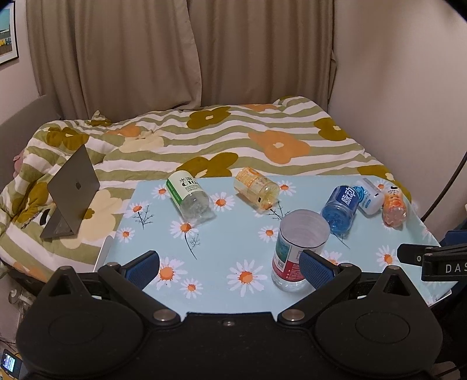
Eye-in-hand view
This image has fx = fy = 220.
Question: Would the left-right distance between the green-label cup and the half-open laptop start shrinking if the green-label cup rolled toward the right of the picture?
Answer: No.

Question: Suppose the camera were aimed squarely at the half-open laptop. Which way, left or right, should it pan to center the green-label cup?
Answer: Right.

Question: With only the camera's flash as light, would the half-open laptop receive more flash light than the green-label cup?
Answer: No.

